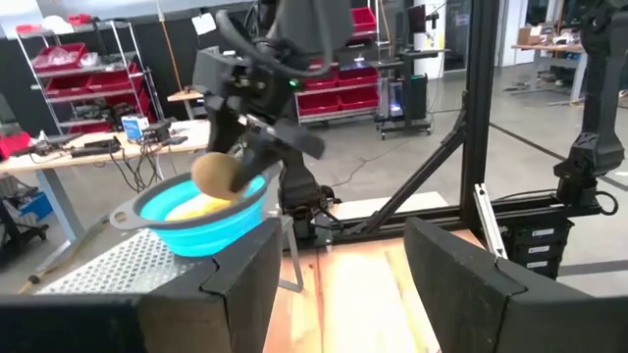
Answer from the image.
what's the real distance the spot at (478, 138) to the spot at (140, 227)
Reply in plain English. Straight-line distance, the spot at (478, 138) to the spot at (140, 227): 57.7 cm.
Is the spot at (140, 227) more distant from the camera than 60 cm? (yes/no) no
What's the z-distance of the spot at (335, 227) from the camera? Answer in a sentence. The z-distance from the camera to the spot at (335, 227) is 70.3 cm.
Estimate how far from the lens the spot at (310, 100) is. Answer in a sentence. In camera coordinates, the spot at (310, 100) has a depth of 429.5 cm.
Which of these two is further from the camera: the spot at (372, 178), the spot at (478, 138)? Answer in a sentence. Of the spot at (372, 178) and the spot at (478, 138), the one with the larger depth is the spot at (372, 178).
